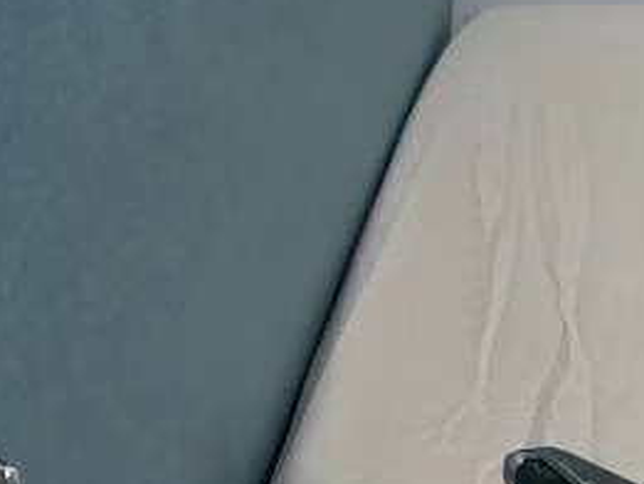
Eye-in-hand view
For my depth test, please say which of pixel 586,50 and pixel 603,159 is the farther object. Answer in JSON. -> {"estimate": "pixel 586,50"}
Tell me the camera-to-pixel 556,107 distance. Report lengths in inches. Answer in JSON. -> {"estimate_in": 33}
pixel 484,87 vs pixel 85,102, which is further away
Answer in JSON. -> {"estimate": "pixel 484,87"}
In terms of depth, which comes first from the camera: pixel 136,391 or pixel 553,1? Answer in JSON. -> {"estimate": "pixel 136,391"}
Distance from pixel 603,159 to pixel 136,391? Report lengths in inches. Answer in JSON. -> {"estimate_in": 20}
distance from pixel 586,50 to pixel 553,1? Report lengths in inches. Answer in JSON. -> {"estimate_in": 4}
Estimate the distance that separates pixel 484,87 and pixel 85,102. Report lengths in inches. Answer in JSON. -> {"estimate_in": 24}
